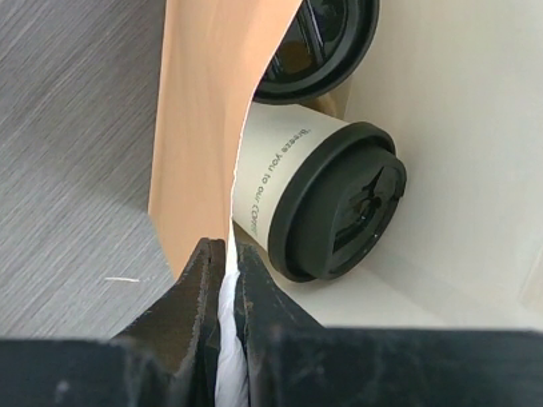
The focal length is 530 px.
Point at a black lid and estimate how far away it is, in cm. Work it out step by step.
Pixel: (336, 207)
Edge pixels: (288, 278), (384, 134)
Size in pixels = √((384 − 288)² + (278 − 134)²) = 173 px
Real size ≈ 8.7 cm
Distance from the camera = focal length × real size ÷ size in pixels = 530 × 8.7 ÷ 173 = 26.7 cm
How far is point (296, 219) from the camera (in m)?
0.248
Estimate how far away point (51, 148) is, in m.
0.347
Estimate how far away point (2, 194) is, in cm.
34.4
